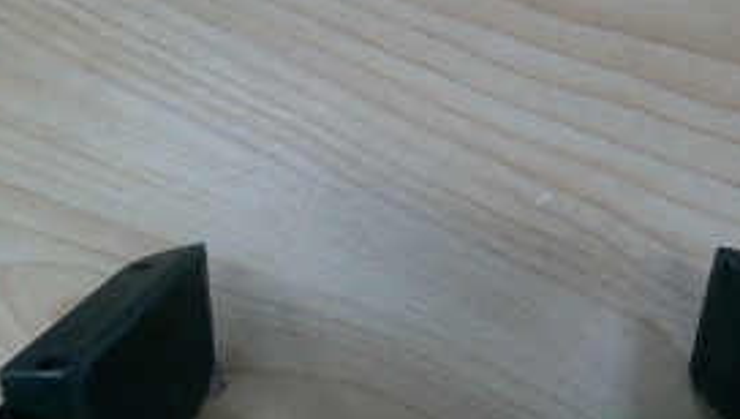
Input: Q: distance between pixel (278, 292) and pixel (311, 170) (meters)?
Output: 0.027 metres
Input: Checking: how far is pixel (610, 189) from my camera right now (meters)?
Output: 0.118 metres
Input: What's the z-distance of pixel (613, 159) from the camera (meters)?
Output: 0.122 metres
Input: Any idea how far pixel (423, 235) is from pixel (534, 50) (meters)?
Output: 0.055 metres
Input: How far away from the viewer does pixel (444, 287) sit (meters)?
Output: 0.109 metres
